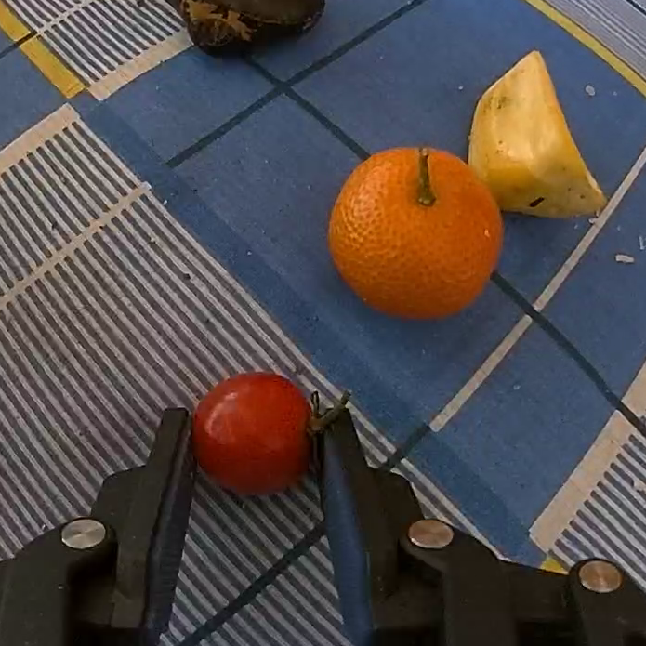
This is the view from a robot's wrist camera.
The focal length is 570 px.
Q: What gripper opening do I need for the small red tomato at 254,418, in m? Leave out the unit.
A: 0.023
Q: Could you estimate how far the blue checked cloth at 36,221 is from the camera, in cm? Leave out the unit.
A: 14.6
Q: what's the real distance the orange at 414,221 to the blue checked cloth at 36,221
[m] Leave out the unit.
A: 0.097
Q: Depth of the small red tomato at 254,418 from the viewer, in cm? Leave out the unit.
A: 10.9
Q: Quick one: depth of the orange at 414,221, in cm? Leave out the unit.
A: 11.3
